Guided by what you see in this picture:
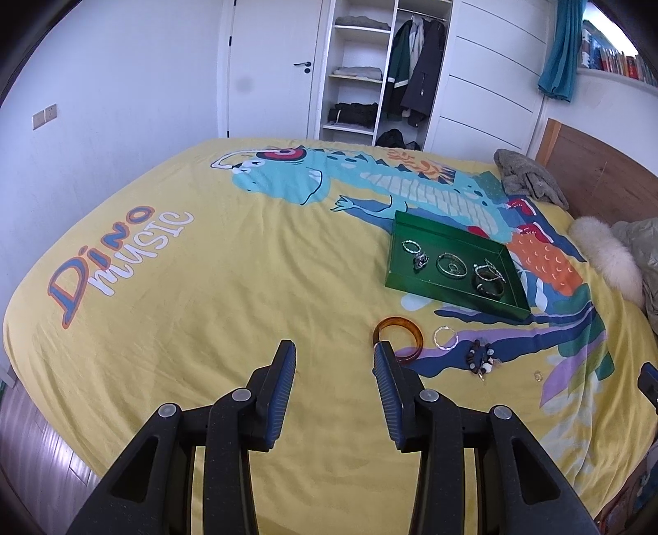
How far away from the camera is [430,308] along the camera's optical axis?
39.5cm

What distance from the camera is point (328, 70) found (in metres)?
1.198

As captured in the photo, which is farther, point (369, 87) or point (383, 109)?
point (369, 87)

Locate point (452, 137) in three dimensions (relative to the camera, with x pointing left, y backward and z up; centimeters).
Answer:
(-74.9, -130.1, 90.8)

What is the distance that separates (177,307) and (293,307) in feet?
0.602

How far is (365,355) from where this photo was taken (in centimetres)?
33.1

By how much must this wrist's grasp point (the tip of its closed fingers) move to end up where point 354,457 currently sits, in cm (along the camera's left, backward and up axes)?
(-2.2, -10.4, -16.3)

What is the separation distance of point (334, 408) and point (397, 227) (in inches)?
16.25

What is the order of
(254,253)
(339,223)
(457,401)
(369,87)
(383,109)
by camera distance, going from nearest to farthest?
(457,401) < (254,253) < (339,223) < (383,109) < (369,87)

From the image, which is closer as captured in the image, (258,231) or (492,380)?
(492,380)

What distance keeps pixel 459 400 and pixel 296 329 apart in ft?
0.817

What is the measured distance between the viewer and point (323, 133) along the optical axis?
60.01 inches

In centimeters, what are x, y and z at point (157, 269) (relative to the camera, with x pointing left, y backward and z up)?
(32.5, -38.2, 2.0)

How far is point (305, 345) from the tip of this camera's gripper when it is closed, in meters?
0.210

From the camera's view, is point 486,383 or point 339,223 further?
point 339,223

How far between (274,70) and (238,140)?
4.083 ft

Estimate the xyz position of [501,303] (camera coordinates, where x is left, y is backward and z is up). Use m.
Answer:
(-0.296, -0.380, -0.041)

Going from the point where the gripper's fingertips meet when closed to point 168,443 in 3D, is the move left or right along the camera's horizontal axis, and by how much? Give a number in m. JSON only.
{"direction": "left", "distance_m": 0.046}

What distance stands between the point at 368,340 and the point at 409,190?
0.547 meters

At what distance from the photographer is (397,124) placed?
158.0 cm

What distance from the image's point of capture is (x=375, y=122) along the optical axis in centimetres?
144.9

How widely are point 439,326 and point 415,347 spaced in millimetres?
57

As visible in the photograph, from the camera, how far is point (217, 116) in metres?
1.897

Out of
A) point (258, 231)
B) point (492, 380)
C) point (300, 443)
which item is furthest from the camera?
point (258, 231)

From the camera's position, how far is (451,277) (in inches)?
18.09

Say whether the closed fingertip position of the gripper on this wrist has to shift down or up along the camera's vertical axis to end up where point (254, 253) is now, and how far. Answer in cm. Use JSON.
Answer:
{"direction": "up", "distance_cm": 8.4}

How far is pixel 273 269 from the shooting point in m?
0.419
